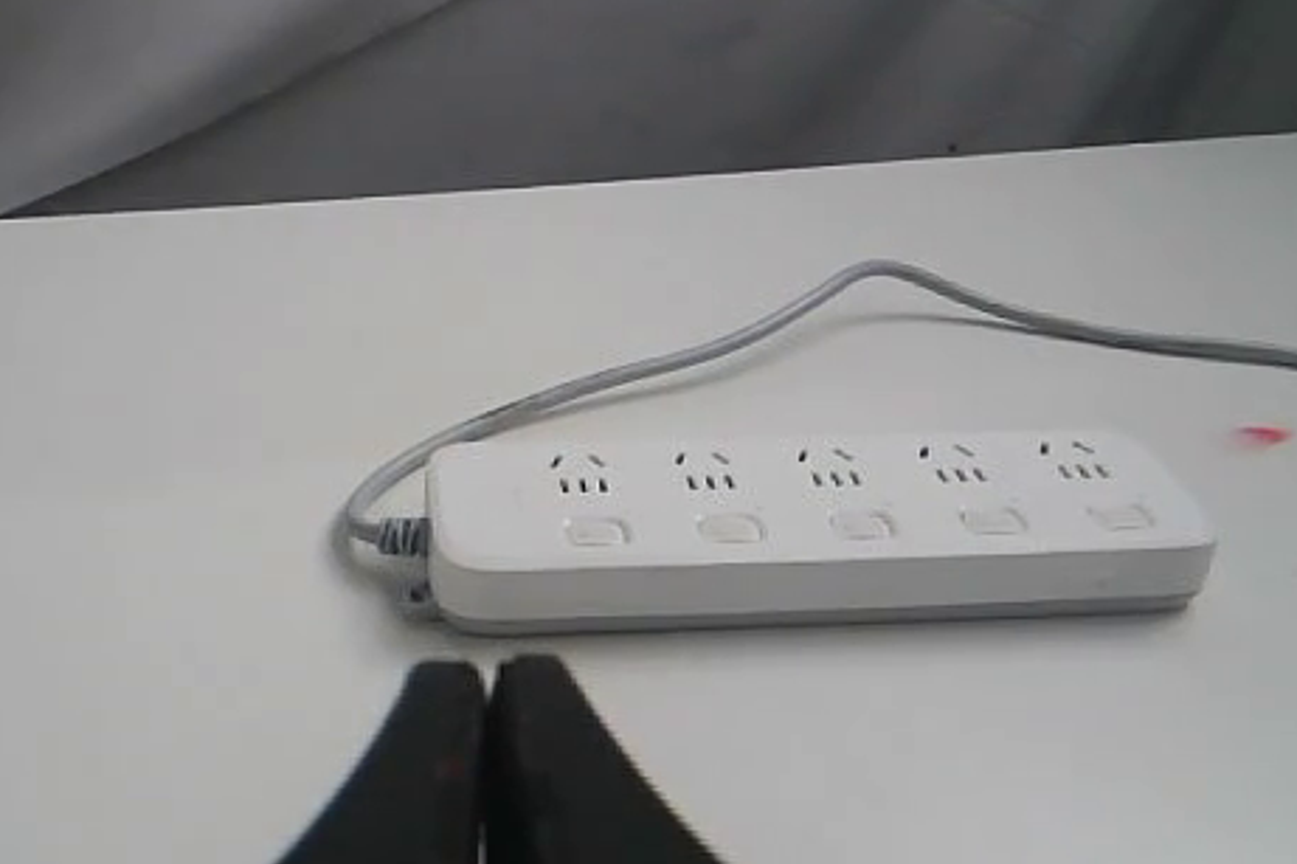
<question>Would a gripper nudging the power strip straight to the image's vertical midline push it right or left?</question>
<answer>left</answer>
<question>Which way must the camera pan, right or left, for the power strip to leave the frame without ever passing the middle?</question>
<answer>left</answer>
